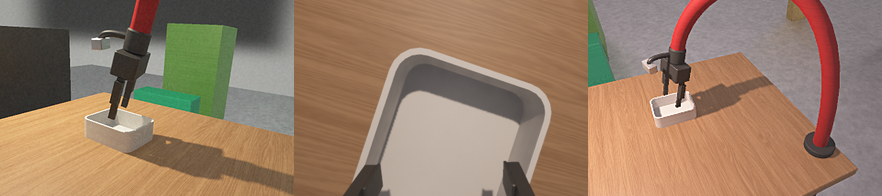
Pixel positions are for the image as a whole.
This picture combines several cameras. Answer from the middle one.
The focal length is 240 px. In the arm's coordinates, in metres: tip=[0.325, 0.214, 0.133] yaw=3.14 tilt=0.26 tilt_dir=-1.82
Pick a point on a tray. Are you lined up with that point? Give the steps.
Tray: at (448, 152)
Spot straight below the gripper: (442, 150)
Offset right in the image ≈ 0.004 m
Offset up in the image ≈ -0.002 m
Image right, in the arm's axes = (cos(yaw), sin(yaw)) = (cos(3.14), sin(3.14)) = (-1.000, 0.002)
Image up, in the arm's axes = (-sin(yaw), cos(yaw)) = (-0.002, -1.000)
Move = offset right * image right + offset up * image up = 0.004 * (-1.000, 0.002) + (-0.002) * (-0.002, -1.000) = (-0.004, 0.002) m
Goal = tip + move = (0.325, 0.214) + (-0.004, 0.002) = (0.321, 0.216) m
Distance to move = sqrt((-0.004)^2 + 0.002^2) = 0.004 m
Lined up (within 0.02 m)? 0.004 < 0.02, so yes
